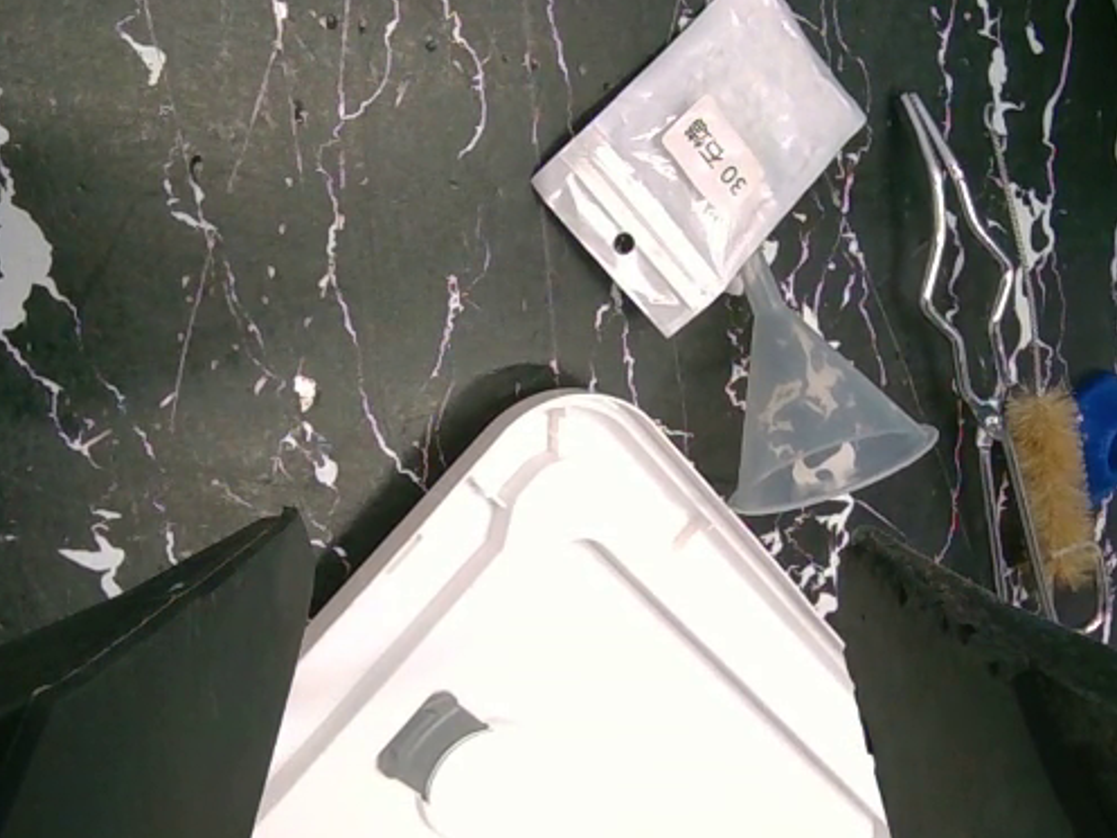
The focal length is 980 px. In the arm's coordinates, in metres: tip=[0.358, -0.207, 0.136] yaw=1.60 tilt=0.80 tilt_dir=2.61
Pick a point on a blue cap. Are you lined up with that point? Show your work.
Blue cap: at (1106, 402)
Going straight down, the gripper lands at: (353, 401)
Gap right in the picture ≈ 0.298 m
Gap up in the picture ≈ -0.026 m
Picture right, in the arm's axes = (cos(yaw), sin(yaw)) = (cos(1.60), sin(1.60)) = (-0.029, 1.000)
Picture up, in the arm's axes = (-sin(yaw), cos(yaw)) = (-1.000, -0.029)
Move = gap right × picture right + gap up × picture up = 0.298 × (-0.029, 1.000) + (-0.026) × (-1.000, -0.029) = (0.017, 0.299) m
Target = tip + move = (0.358, -0.207) + (0.017, 0.299) = (0.375, 0.092) m
Length of the move = √(0.017² + 0.299²) = 0.299 m
Lined up (within 0.02 m)? 0.299 ≥ 0.02, so no
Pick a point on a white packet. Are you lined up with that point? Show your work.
White packet: at (715, 138)
Going straight down, the gripper lands at: (353, 401)
Gap right in the picture ≈ 0.099 m
Gap up in the picture ≈ 0.068 m
Picture right, in the arm's axes = (cos(yaw), sin(yaw)) = (cos(1.60), sin(1.60)) = (-0.029, 1.000)
Picture up, in the arm's axes = (-sin(yaw), cos(yaw)) = (-1.000, -0.029)
Move = gap right × picture right + gap up × picture up = 0.099 × (-0.029, 1.000) + 0.068 × (-1.000, -0.029) = (-0.071, 0.097) m
Target = tip + move = (0.358, -0.207) + (-0.071, 0.097) = (0.287, -0.110) m
Length of the move = √((-0.071)² + 0.097²) = 0.120 m
Lined up (within 0.02 m)? 0.120 ≥ 0.02, so no
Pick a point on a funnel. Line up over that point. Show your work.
Funnel: at (834, 438)
Going straight down, the gripper lands at: (353, 401)
Gap right in the picture ≈ 0.157 m
Gap up in the picture ≈ -0.026 m
Picture right, in the arm's axes = (cos(yaw), sin(yaw)) = (cos(1.60), sin(1.60)) = (-0.029, 1.000)
Picture up, in the arm's axes = (-sin(yaw), cos(yaw)) = (-1.000, -0.029)
Move = gap right × picture right + gap up × picture up = 0.157 × (-0.029, 1.000) + (-0.026) × (-1.000, -0.029) = (0.021, 0.158) m
Target = tip + move = (0.358, -0.207) + (0.021, 0.158) = (0.379, -0.049) m
Length of the move = √(0.021² + 0.158²) = 0.159 m
Already lined up (within 0.02 m)? 0.159 ≥ 0.02, so no
